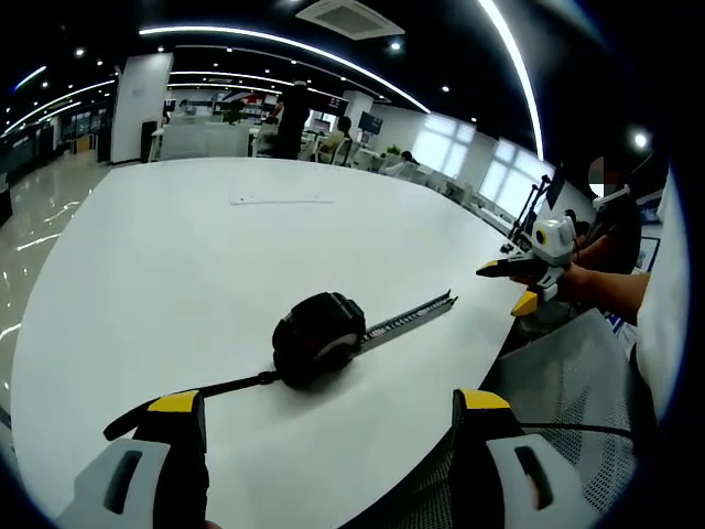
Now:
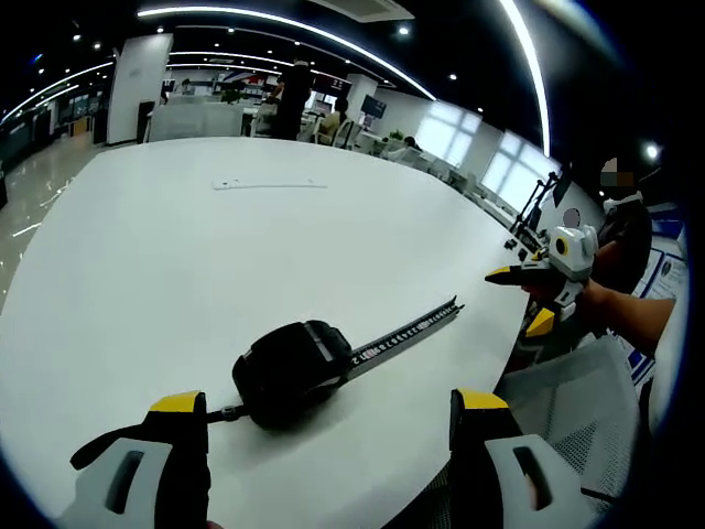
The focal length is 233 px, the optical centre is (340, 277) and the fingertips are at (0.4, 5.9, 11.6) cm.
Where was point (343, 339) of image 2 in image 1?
[359, 308]
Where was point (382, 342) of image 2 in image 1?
[388, 324]
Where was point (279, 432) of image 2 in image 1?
[306, 393]
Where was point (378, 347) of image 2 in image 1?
[384, 328]
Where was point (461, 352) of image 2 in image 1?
[456, 335]
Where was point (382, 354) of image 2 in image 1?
[388, 333]
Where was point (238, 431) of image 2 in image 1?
[271, 393]
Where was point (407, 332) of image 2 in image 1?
[408, 317]
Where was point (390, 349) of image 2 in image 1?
[394, 330]
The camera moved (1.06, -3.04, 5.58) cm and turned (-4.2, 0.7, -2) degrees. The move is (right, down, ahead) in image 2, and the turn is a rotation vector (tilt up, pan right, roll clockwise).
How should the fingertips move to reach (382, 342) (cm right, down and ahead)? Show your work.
Match in image 1: (388, 324)
Lens distortion: small
Corrected for the turn = (388, 324) rotated by (4.2, -0.7, 2) degrees = (383, 308)
Disparity in y = 308 - 342 = -34 px
Pixels from centre = 308 - 277 = 31 px
Depth = (focal length * move down - pixels from centre * move ahead) / disparity = (233 * (-3.04) - 31 * 5.58) / (-34) = (-708.32 - 172.98) / (-34) = -881.3 / (-34) = 25.9 cm
Right of the camera: about 4.9 cm
Down from the camera: about 7.5 cm
Offset = (right, down, depth) - fingertips = (4.9, 7.5, 25.9) - (0.4, 5.9, 11.6) = (4.5, 1.6, 14.3) cm
Would the fingertips close on that exact spot? no
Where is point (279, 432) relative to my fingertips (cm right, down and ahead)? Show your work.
Match in image 1: (306, 393)
Lens distortion: too large to triangulate
Depth: about 15.2 cm
Right of the camera: about -4.9 cm
Down from the camera: about 12.4 cm
Offset = (right, down, depth) - fingertips = (-4.9, 12.4, 15.2) - (0.4, 5.9, 11.6) = (-5.3, 6.5, 3.6) cm
Would the fingertips close on that exact spot? no
